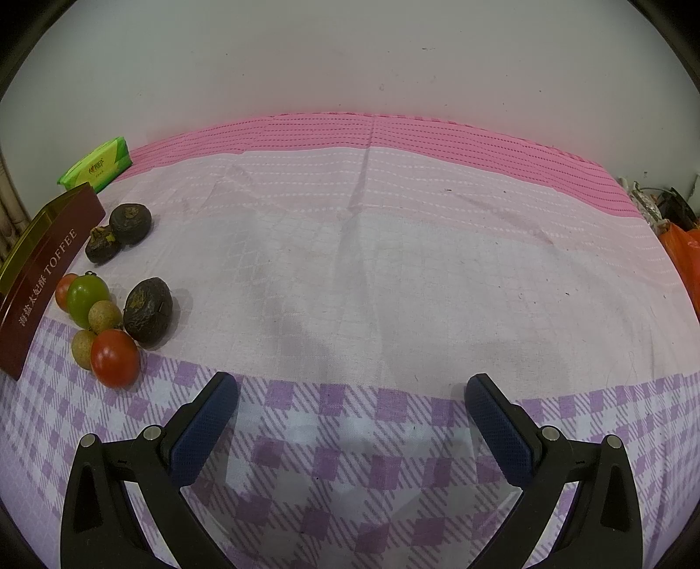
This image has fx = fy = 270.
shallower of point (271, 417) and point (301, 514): Point (301, 514)
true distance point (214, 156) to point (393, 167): 8.6 in
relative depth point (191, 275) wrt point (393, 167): -3.0 in
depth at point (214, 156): 10.5 in
